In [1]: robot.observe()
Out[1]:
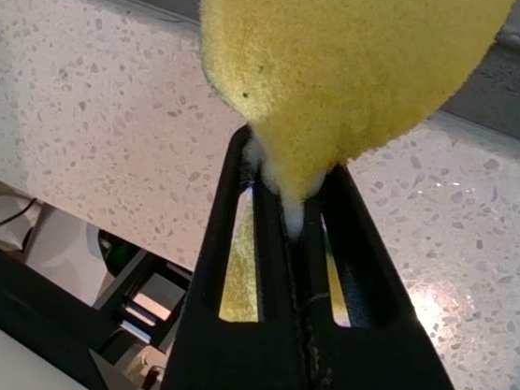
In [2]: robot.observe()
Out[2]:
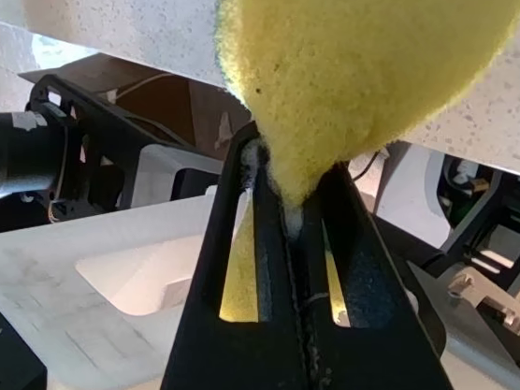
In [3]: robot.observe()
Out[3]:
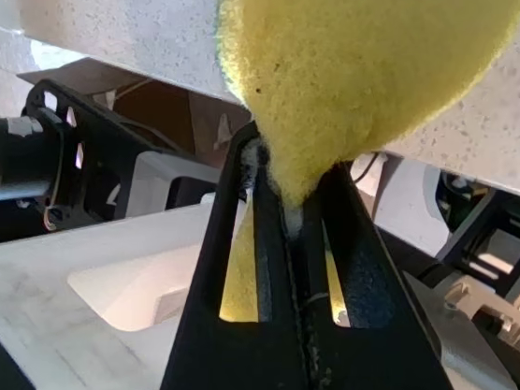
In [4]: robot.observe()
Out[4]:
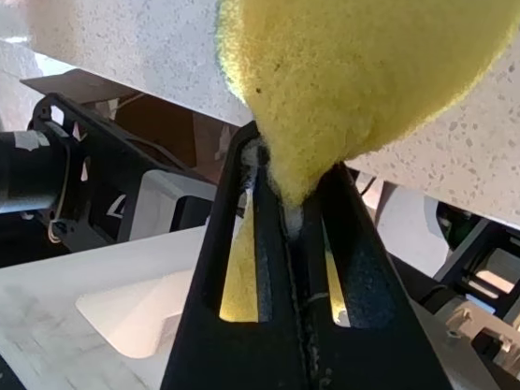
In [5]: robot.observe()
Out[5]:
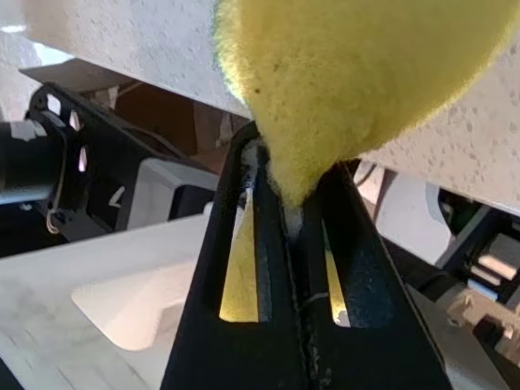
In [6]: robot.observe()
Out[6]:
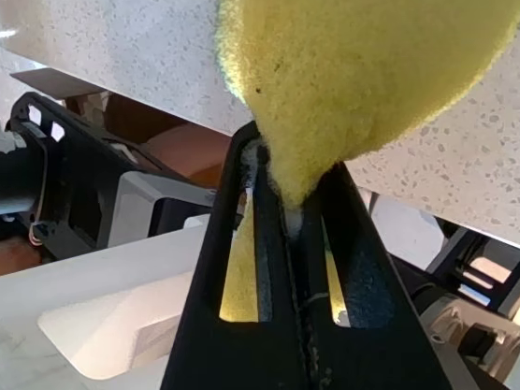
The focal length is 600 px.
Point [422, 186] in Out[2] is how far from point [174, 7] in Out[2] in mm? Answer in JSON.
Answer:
{"value_mm": 816}
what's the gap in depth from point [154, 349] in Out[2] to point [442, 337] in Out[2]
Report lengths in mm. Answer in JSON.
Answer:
{"value_mm": 96}
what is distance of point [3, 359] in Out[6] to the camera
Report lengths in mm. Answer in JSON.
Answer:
{"value_mm": 291}
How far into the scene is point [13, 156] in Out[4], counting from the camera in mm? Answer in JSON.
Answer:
{"value_mm": 600}
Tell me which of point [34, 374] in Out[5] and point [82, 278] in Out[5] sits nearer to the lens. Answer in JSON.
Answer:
{"value": "point [34, 374] in Out[5]"}
